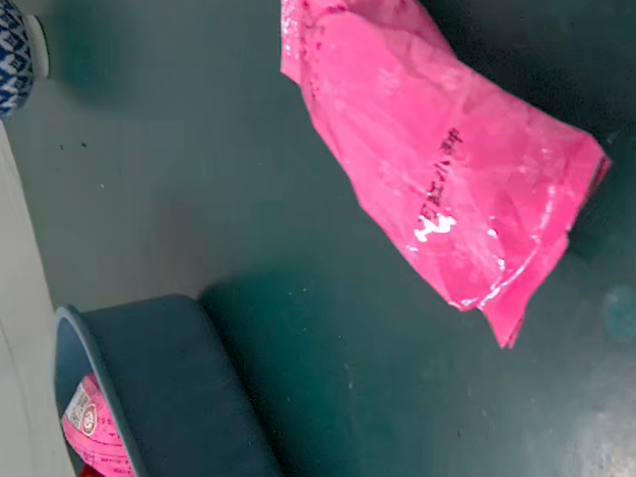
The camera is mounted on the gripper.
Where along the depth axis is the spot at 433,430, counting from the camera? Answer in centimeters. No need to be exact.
It's roughly 20 centimeters from the lens.

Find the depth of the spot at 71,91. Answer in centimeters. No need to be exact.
Somewhere near 49 centimeters.

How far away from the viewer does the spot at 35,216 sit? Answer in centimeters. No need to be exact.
I'd estimate 69 centimeters.

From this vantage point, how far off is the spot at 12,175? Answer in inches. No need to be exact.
30 inches or so.

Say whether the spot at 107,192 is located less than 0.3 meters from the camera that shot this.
No

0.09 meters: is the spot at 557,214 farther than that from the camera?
Yes

